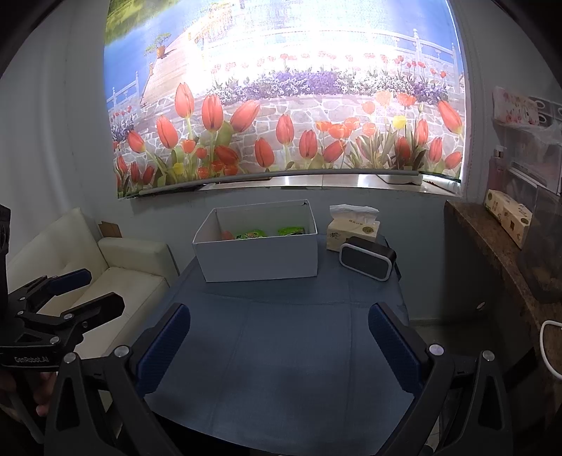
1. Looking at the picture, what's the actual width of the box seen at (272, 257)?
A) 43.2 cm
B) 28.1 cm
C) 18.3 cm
B)
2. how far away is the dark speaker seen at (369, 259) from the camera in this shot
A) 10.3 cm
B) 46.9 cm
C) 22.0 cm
B)
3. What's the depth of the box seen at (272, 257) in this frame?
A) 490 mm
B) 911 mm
A)
